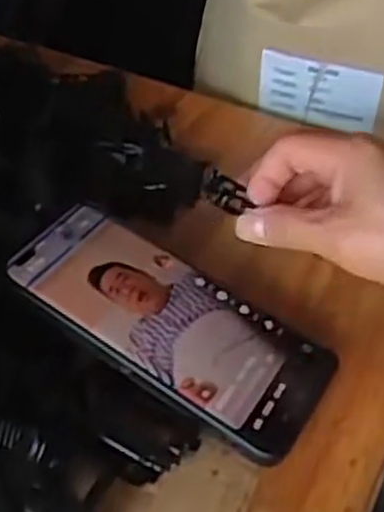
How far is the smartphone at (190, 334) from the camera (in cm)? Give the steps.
Edges: (23, 247), (307, 419)
Physical span parallel to the image plane ≈ 16.6 cm
Apparent span = √((307 - 23)² + (419 - 247)²) = 332 px
Focal length ≈ 790 px
Depth = focal length · physical span / apparent span = 790 · 16.6 / 332 = 39.5 cm
